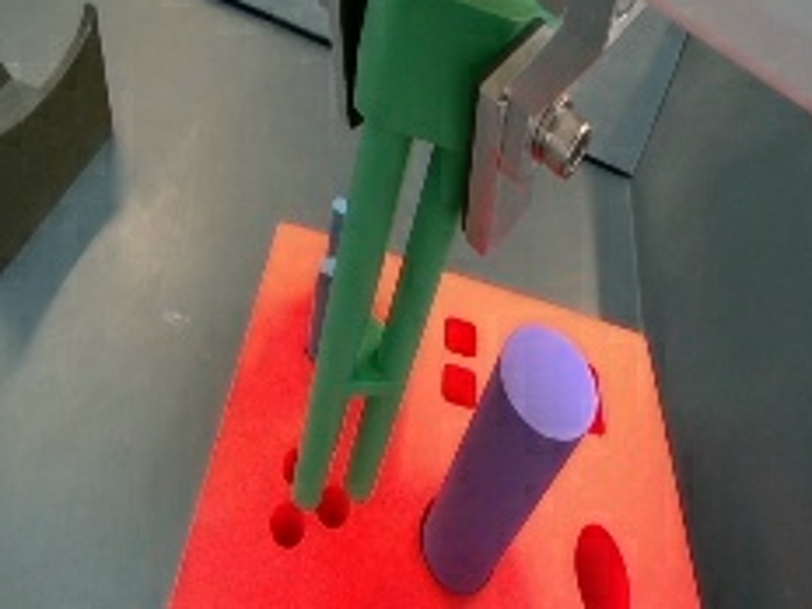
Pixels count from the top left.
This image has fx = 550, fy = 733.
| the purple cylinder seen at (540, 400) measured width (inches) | 1.2 |
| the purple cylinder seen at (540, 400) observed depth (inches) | 6.6 |
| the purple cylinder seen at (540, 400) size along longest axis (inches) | 3.9 |
